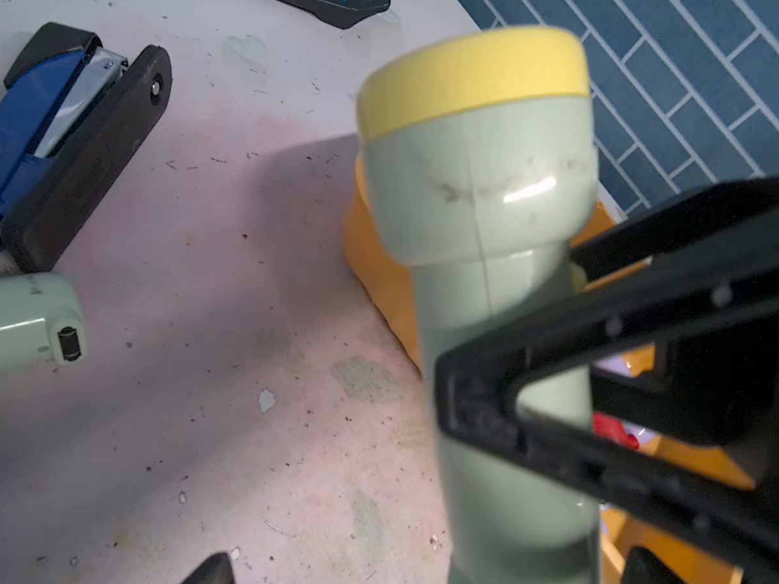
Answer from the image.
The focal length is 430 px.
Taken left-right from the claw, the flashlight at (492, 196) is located 1.2 cm right.
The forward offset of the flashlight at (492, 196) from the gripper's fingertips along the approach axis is 2.0 cm.
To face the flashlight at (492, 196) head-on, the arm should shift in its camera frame up.
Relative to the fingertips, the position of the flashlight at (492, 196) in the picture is higher.
